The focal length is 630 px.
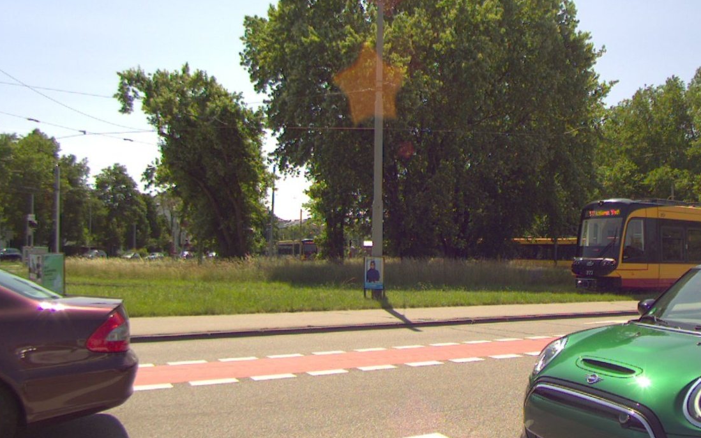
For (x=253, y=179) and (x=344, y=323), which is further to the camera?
(x=253, y=179)

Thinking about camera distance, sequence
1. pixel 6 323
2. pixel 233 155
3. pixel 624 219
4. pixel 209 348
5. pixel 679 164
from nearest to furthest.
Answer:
1. pixel 6 323
2. pixel 209 348
3. pixel 624 219
4. pixel 233 155
5. pixel 679 164

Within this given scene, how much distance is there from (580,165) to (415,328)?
36000mm

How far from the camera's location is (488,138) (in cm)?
3305

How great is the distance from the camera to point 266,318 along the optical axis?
43.7 feet

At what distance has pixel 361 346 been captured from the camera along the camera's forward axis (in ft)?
31.3

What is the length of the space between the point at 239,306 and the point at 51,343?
34.3 feet

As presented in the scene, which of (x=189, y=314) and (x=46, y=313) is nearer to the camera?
(x=46, y=313)

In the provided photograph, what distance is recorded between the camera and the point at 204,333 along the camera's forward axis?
11972 mm

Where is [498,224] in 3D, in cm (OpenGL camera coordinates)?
(982, -35, -4094)

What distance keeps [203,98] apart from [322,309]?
26.0 meters

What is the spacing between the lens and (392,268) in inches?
971

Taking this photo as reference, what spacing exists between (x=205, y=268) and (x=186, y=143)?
54.7ft

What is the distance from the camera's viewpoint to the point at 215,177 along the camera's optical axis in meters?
42.3

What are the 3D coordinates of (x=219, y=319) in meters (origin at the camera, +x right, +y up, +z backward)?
(-2.61, -1.96, -12.95)

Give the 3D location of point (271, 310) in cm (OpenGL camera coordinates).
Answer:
(-179, -203, -1469)

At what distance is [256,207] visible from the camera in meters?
43.3

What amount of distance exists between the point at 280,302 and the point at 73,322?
1080 centimetres

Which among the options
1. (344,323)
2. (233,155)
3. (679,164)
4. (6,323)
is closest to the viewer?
(6,323)

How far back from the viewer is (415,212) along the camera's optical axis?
36143 millimetres

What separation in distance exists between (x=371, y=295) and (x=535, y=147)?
62.6 ft

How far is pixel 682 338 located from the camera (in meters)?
3.55

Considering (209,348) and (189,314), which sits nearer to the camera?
(209,348)
